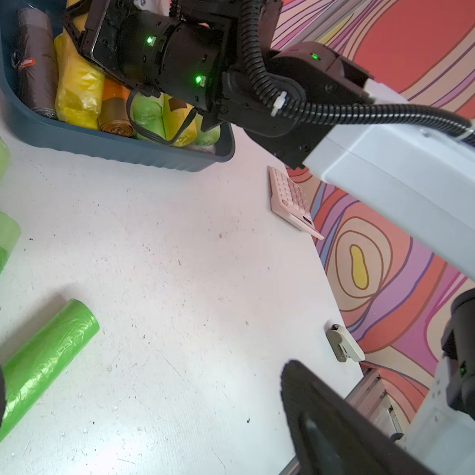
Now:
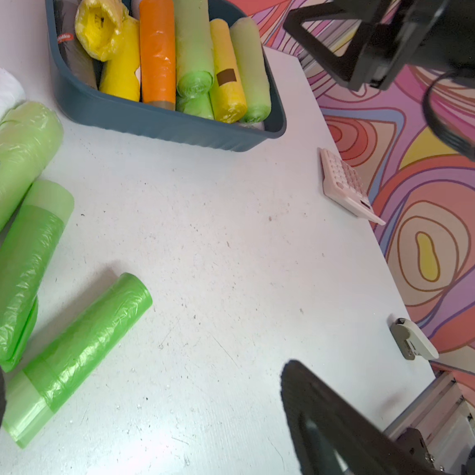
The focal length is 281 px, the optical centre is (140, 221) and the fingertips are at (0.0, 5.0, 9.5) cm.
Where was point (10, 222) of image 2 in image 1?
out of view
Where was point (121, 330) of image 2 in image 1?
[65, 359]
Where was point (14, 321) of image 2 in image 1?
out of view
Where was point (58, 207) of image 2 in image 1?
[1, 236]
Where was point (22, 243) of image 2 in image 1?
out of view
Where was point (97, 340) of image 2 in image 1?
[39, 372]
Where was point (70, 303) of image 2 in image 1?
[15, 332]
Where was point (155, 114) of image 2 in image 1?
[106, 140]
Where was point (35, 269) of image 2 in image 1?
out of view
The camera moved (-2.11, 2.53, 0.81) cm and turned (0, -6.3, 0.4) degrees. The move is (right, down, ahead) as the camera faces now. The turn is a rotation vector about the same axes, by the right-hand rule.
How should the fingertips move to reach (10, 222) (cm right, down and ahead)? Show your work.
Same point in image 1: out of view, so can't triangulate
Depth by eye ≈ 25.9 cm
Right of the camera = (x - centre x) · depth / focal length = (10 - 140) · 25.9 / 281 = -12.0 cm
Down from the camera = (y - centre y) · depth / focal length = (222 - 221) · 25.9 / 281 = 0.1 cm
Offset = (right, down, depth) - fingertips = (-12.0, 0.1, 25.9) - (0.0, 5.0, 9.5) = (-12.0, -4.9, 16.4) cm
Between the fingers? no
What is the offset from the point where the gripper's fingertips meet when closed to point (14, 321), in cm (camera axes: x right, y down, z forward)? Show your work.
Same point in image 1: out of view, so can't triangulate
Depth by eye ≈ 21.1 cm
Right of the camera ≈ -9.5 cm
Down from the camera ≈ 7.1 cm
Offset = (right, down, depth) - fingertips = (-9.5, 7.1, 21.1) - (0.0, 5.0, 9.5) = (-9.5, 2.1, 11.6) cm
Between the fingers? no
